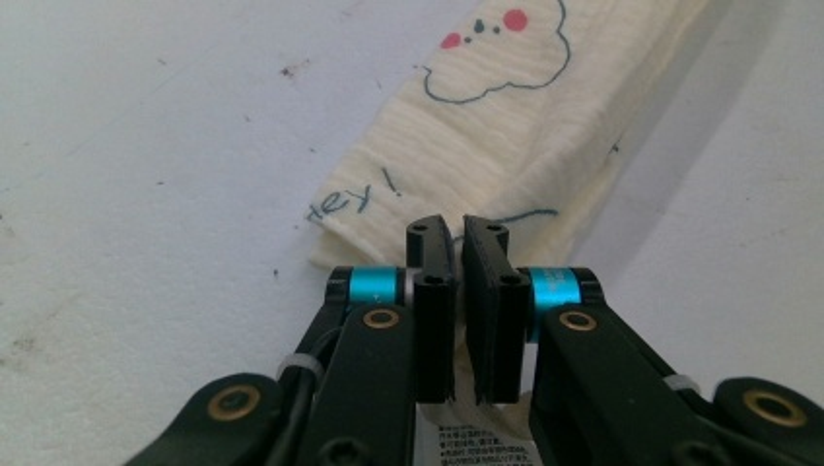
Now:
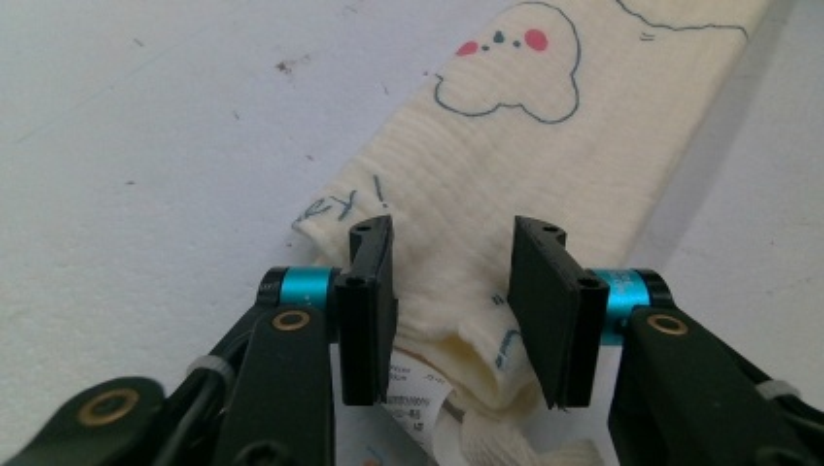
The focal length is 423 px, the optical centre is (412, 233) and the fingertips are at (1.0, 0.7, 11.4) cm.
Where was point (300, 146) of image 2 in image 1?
[303, 141]
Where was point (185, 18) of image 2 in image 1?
[200, 36]
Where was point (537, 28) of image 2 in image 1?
[515, 8]
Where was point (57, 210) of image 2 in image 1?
[101, 210]
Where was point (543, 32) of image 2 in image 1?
[521, 10]
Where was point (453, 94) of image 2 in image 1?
[442, 85]
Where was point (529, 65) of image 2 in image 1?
[511, 46]
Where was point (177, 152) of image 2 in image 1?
[198, 154]
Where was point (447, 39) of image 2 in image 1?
[433, 33]
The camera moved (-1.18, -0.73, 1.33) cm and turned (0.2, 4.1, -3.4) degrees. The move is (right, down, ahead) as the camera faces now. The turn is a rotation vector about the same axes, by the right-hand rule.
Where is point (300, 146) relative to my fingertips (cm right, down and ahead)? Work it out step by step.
Match in image 1: (303, 141)
Lens distortion: small
Without the rotation = (303, 141) rotated by (-0.2, -4.1, 3.4) degrees = (276, 133)
Shift in x = 276 - 300 = -24 px
Pixels from centre = 276 - 412 = -136 px
Depth = (focal length * move right - pixels from centre * move ahead) / shift = (423 * (-1.18) - (-136) * 1.33) / (-24) = (-499.14 - (-180.88)) / (-24) = -318.26 / (-24) = 13.3 cm
Right of the camera = (x - centre x) * depth / focal length = (300 - 412) * 13.3 / 423 = -3.5 cm
Down from the camera = (y - centre y) * depth / focal length = (146 - 233) * 13.3 / 423 = -2.7 cm
From the fingertips = (right, down, depth) - fingertips = (-3.5, -2.7, 13.3) - (1.0, 0.7, 11.4) = (-4.5, -3.4, 1.9) cm
If I closed now, would that point be between the fingertips? no
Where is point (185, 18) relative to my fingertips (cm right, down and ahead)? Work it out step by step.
Match in image 1: (200, 36)
Lens distortion: small
Without the rotation = (200, 36) rotated by (-0.2, -4.1, 3.4) degrees = (174, 17)
Shift in x = 174 - 185 = -11 px
Pixels from centre = 174 - 412 = -238 px
Depth = (focal length * move right - pixels from centre * move ahead) / shift = (423 * (-1.18) - (-238) * 1.33) / (-11) = (-499.14 - (-316.54)) / (-11) = -182.6 / (-11) = 16.6 cm
Right of the camera = (x - centre x) * depth / focal length = (185 - 412) * 16.6 / 423 = -8.9 cm
Down from the camera = (y - centre y) * depth / focal length = (18 - 233) * 16.6 / 423 = -8.4 cm
From the fingertips = (right, down, depth) - fingertips = (-8.9, -8.4, 16.6) - (1.0, 0.7, 11.4) = (-9.9, -9.1, 5.2) cm
If I closed now, would that point be between the fingertips? no
